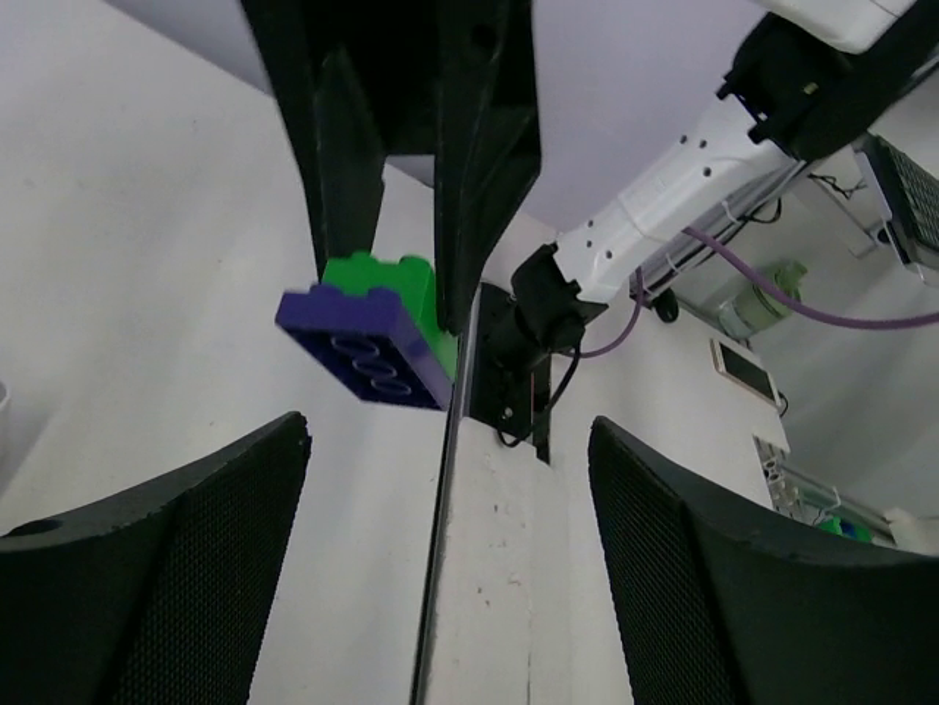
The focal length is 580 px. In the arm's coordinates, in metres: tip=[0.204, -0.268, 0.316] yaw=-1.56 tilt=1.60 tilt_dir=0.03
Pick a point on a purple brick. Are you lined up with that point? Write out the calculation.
Purple brick: at (367, 338)
Spot straight below the gripper: (209, 666)
Offset right in the image ≈ -0.027 m, ignoring height (the point only appears right of the landing spot because of the viewpoint)
Offset up in the image ≈ 0.009 m
Image right, in the arm's axes = (cos(yaw), sin(yaw)) = (cos(-1.56), sin(-1.56)) = (0.011, -1.000)
Image up, in the arm's axes = (-sin(yaw), cos(yaw)) = (1.000, 0.011)
Move = offset right × image right + offset up × image up = -0.027 × (0.011, -1.000) + 0.009 × (1.000, 0.011) = (0.009, 0.027) m
Target = tip + move = (0.204, -0.268) + (0.009, 0.027) = (0.213, -0.241) m
Distance to move = √(0.009² + 0.027²) = 0.028 m
Lined up (within 0.02 m)? 0.028 ≥ 0.02, so no
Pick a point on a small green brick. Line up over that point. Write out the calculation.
Small green brick: at (360, 272)
Spot straight below the gripper: (209, 666)
Offset right in the image ≈ -0.031 m, ignoring height (the point only appears right of the landing spot because of the viewpoint)
Offset up in the image ≈ 0.038 m
Image right, in the arm's axes = (cos(yaw), sin(yaw)) = (cos(-1.56), sin(-1.56)) = (0.011, -1.000)
Image up, in the arm's axes = (-sin(yaw), cos(yaw)) = (1.000, 0.011)
Move = offset right × image right + offset up × image up = -0.031 × (0.011, -1.000) + 0.038 × (1.000, 0.011) = (0.038, 0.031) m
Target = tip + move = (0.204, -0.268) + (0.038, 0.031) = (0.242, -0.237) m
Distance to move = √(0.038² + 0.031²) = 0.049 m
Lined up before the move (within 0.02 m)? 0.049 ≥ 0.02, so no
